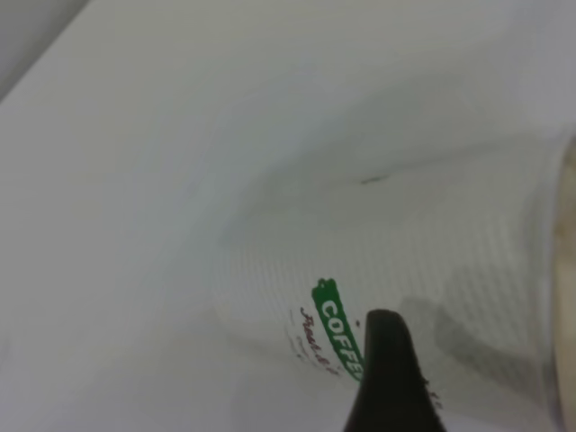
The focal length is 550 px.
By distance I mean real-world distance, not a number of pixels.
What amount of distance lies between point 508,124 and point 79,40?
0.267 m

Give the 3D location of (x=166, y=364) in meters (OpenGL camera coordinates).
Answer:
(-0.067, -0.075, -0.293)

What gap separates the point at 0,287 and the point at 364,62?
0.281 meters

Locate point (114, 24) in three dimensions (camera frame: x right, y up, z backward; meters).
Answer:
(-0.108, 0.120, -0.337)

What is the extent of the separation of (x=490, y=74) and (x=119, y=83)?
213 mm

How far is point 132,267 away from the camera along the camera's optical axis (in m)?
0.312

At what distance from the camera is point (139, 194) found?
0.315m

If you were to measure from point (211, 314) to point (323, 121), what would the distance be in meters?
0.112

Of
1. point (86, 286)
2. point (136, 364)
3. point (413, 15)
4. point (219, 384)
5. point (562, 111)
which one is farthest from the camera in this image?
point (86, 286)

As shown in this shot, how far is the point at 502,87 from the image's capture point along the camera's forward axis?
22.2 cm

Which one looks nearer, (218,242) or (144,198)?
(218,242)

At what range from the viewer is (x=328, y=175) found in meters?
0.256

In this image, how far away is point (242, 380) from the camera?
26.9 centimetres

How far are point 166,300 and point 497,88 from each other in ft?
0.634

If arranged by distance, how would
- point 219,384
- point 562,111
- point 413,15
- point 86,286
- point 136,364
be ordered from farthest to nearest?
1. point 86,286
2. point 136,364
3. point 219,384
4. point 413,15
5. point 562,111

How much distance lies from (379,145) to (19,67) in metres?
0.278

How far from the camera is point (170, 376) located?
0.291 m

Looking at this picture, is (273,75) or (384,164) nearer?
(384,164)

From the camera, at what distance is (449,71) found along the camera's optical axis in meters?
0.233

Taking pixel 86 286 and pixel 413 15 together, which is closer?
pixel 413 15

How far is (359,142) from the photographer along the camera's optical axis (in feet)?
0.821

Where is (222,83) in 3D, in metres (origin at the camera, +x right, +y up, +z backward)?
(-0.038, 0.074, -0.292)

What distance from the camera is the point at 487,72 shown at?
0.226 meters
